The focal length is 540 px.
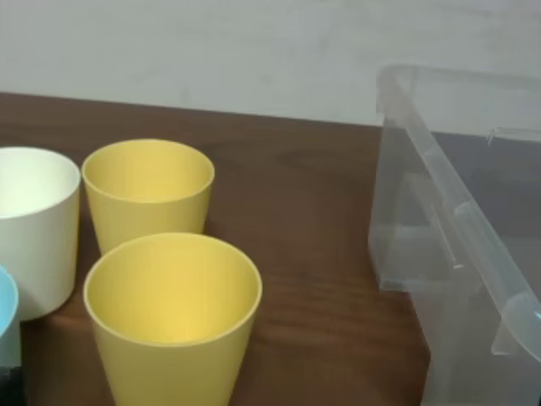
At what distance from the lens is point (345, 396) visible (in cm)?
29.8

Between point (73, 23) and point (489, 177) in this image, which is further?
point (73, 23)

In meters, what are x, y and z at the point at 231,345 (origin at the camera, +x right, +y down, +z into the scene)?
(-0.016, 0.061, 0.228)

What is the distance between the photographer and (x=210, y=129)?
568 mm

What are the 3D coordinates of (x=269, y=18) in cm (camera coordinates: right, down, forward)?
(-0.1, -18.9, 55.0)

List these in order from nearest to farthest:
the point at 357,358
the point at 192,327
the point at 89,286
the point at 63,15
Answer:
the point at 89,286
the point at 192,327
the point at 357,358
the point at 63,15

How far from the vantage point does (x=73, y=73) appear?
1.903ft

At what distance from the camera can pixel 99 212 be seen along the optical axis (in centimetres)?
29.7

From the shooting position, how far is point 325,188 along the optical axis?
1.605ft

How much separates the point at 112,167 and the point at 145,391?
0.504 feet

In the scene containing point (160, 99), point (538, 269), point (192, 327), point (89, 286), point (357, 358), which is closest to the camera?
point (89, 286)

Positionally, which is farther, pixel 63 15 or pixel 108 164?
pixel 63 15

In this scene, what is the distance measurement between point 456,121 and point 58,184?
0.907 ft

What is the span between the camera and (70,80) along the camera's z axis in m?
0.583

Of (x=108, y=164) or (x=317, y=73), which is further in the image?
(x=317, y=73)

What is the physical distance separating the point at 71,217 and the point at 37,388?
9.3 centimetres

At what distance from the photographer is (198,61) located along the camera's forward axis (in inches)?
22.59

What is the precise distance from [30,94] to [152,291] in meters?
0.416

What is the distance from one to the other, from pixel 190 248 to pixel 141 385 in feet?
0.228

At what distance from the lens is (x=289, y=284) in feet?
1.224

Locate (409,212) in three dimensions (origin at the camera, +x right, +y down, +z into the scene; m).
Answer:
(0.083, 0.005, 0.318)

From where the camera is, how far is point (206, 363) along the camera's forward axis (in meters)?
0.225

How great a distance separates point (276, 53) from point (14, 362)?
0.432 metres
